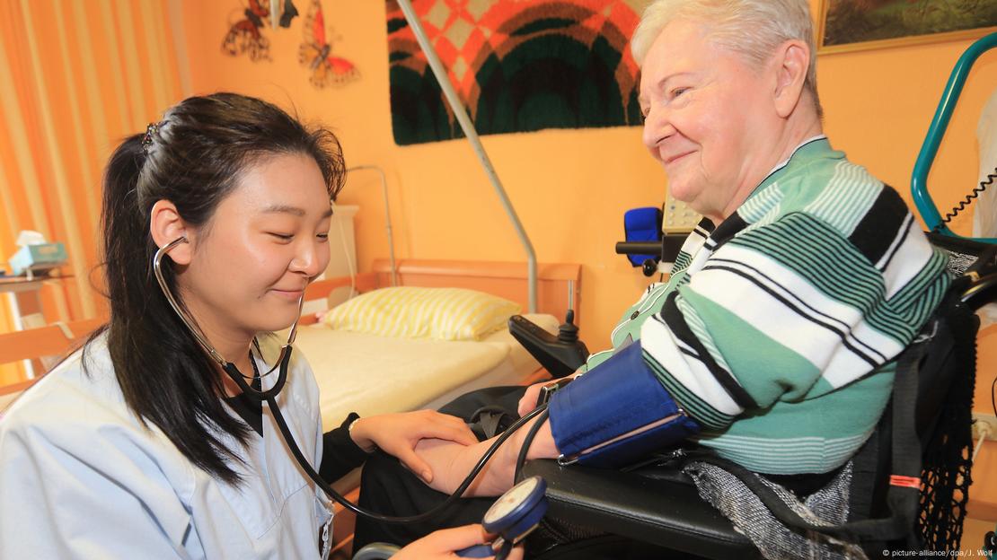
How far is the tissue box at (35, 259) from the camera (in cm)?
181.2
